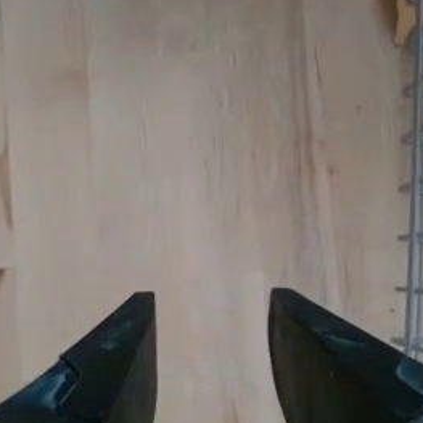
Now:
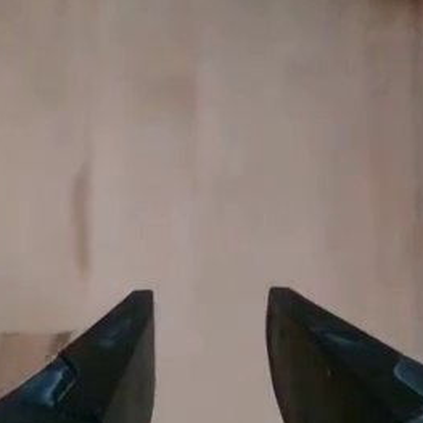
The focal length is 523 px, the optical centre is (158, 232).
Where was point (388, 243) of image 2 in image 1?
[267, 179]
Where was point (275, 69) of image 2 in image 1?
[157, 47]
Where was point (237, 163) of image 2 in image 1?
[126, 129]
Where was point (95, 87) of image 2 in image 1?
[7, 86]
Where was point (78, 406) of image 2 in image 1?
on the gripper
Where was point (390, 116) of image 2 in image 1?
[267, 70]
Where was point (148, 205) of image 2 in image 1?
[55, 170]
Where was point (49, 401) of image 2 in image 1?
on the gripper
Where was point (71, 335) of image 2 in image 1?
[4, 270]
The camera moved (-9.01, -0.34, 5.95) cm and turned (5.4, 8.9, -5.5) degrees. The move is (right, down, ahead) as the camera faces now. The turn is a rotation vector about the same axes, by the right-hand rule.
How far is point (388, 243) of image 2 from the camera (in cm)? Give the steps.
Same point in image 1: (267, 179)
Lens distortion: small
Without the rotation = (267, 179) rotated by (-5.4, -8.9, 5.5) degrees = (186, 236)
Disparity in x = 186 - 388 = -202 px
Pixels from centre = 186 - 158 = 28 px
Depth = (focal length * move right - pixels from centre * move ahead) / disparity = (523 * (-9.01) - 28 * 5.95) / (-202) = (-4712.23 - 166.6) / (-202) = -4878.83 / (-202) = 24.2 cm
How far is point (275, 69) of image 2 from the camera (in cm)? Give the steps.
Same point in image 1: (157, 47)
Lens distortion: small
Without the rotation = (157, 47) rotated by (-5.4, -8.9, 5.5) degrees = (92, 96)
Disparity in x = 92 - 275 = -183 px
Pixels from centre = 92 - 158 = -66 px
Depth = (focal length * move right - pixels from centre * move ahead) / disparity = (523 * (-9.01) - (-66) * 5.95) / (-183) = (-4712.23 - (-392.7)) / (-183) = -4319.53 / (-183) = 23.6 cm
